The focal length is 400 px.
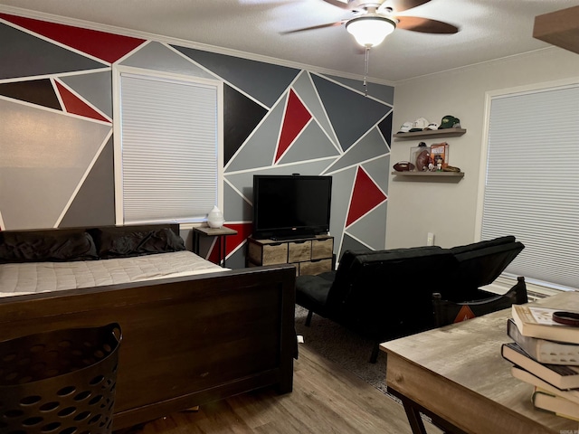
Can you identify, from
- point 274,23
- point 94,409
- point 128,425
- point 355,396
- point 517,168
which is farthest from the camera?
point 517,168

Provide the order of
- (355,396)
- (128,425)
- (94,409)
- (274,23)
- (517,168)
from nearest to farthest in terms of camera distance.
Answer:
(94,409) → (128,425) → (355,396) → (274,23) → (517,168)

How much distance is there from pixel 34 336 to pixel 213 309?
3.30ft

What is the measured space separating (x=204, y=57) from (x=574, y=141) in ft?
12.9

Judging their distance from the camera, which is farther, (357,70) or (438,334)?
(357,70)

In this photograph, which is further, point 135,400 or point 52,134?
point 52,134

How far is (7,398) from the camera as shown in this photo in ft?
3.34

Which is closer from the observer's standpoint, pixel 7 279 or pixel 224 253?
pixel 7 279

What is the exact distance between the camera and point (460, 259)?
284cm

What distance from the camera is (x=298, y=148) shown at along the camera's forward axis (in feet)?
16.7

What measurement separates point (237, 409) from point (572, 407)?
1987 mm

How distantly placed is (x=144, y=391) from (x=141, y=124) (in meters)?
2.83

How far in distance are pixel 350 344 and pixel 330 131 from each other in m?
3.00

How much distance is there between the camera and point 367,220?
231 inches

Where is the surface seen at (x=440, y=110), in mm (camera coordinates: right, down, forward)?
(1973, -1392, 5211)

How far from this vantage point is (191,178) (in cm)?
441

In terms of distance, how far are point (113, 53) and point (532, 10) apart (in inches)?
145

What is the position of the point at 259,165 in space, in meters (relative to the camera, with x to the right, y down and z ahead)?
(-0.37, -0.63, 4.81)

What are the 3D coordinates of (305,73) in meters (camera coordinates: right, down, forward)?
(0.20, -1.81, 5.02)

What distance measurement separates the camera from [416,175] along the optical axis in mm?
5555

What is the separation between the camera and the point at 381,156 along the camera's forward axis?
586 cm

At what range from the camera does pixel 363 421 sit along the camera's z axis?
2305mm

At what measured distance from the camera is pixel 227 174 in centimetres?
462
